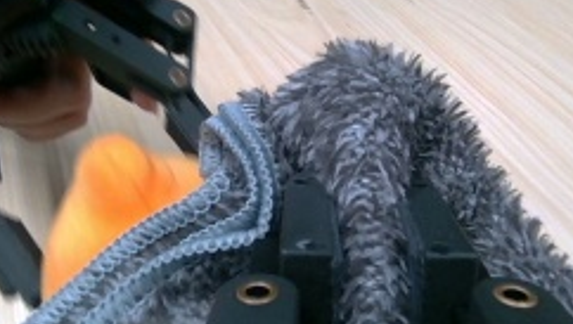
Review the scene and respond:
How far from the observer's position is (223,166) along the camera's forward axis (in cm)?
11.3

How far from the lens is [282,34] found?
37.9 centimetres

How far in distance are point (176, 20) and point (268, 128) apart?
77 millimetres

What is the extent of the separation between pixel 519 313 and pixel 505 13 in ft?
1.239

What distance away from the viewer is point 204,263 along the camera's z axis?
3.80 inches

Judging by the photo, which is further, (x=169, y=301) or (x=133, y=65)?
(x=133, y=65)

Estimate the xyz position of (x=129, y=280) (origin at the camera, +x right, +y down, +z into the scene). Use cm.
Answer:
(-2.9, 2.2, 9.6)

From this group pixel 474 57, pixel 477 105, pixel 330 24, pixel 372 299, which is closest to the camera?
pixel 372 299

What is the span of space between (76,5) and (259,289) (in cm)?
13.6

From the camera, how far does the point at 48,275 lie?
0.138 m

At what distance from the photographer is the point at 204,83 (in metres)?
0.340

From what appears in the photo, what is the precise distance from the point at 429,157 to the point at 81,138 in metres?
0.247

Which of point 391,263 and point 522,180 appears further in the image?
point 522,180

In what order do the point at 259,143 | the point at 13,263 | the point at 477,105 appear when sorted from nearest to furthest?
the point at 259,143
the point at 13,263
the point at 477,105

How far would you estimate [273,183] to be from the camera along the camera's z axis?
10.1cm

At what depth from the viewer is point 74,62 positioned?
203mm

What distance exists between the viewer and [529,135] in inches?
11.66

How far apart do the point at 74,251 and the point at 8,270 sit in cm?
3.2

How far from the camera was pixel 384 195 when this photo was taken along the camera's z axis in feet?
0.298

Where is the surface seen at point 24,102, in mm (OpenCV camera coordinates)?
(-99, -22, 197)

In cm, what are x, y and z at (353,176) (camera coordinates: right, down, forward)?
(1.2, 0.3, 9.3)

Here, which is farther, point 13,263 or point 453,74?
point 453,74
